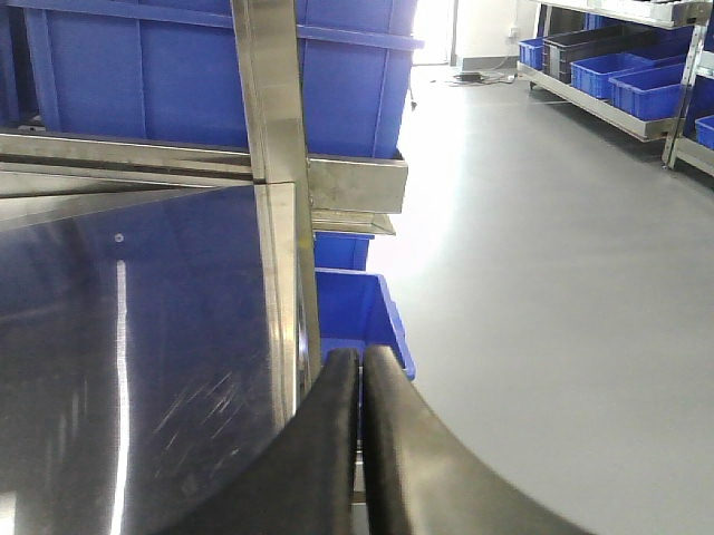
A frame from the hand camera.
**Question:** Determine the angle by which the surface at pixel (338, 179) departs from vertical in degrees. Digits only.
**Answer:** 2

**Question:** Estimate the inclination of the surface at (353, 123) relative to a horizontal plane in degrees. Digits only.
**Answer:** 89

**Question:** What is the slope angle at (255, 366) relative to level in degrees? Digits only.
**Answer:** 0

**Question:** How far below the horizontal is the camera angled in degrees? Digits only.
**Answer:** 29

